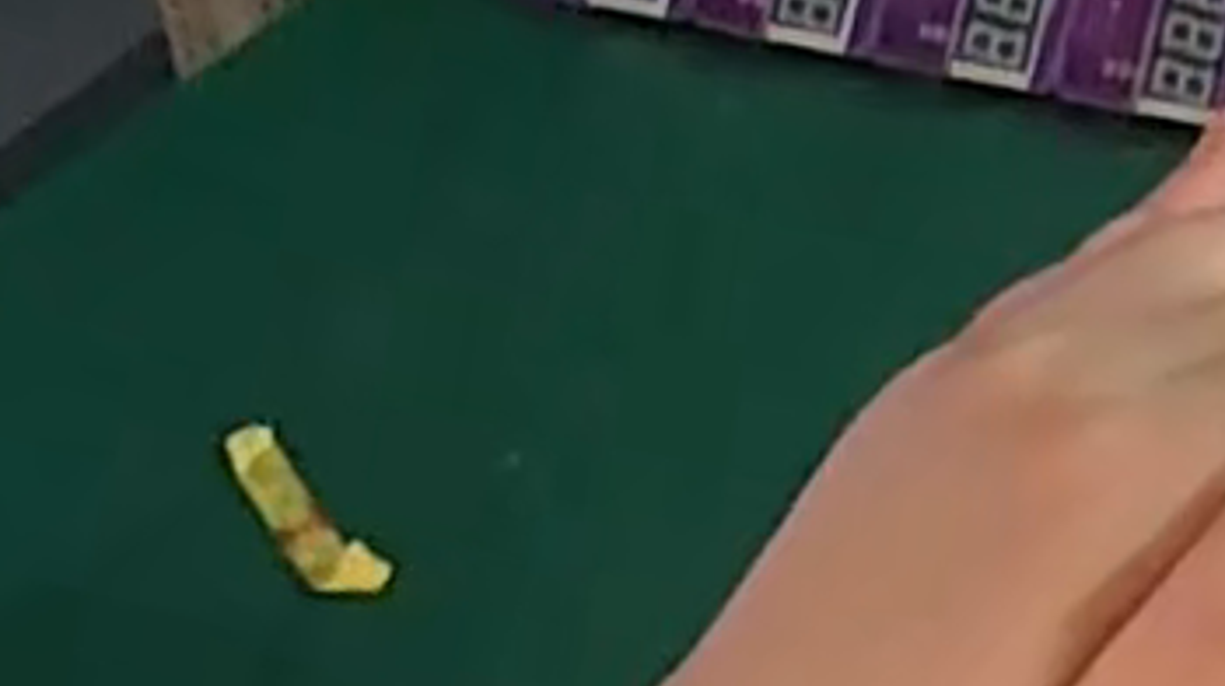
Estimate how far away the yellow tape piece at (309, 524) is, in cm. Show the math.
Edge pixels: (228, 433), (372, 597)
Physical size ≈ 4.7 cm
Size in the image = √((372 - 228)² + (597 - 433)²) = 218 px
Focal length ≈ 2330 px
Depth = focal length × physical size / size in the image = 2330 × 4.7 / 218 = 50.2 cm
